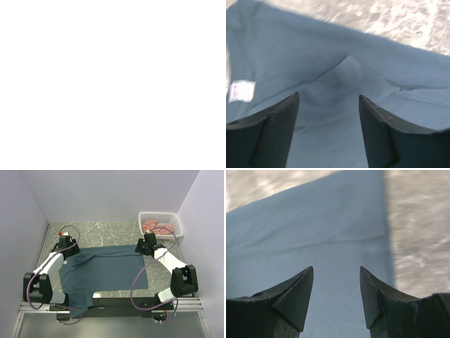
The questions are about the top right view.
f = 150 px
Which direction and how far sideways to align the fingertips with the white label seen at <242, 90>?
A) 0.128 metres left B) 0.128 metres right
A)
How far into the scene is the white label seen at <242, 90>, counting from the camera?
A) 0.458 metres B) 0.211 metres
B)
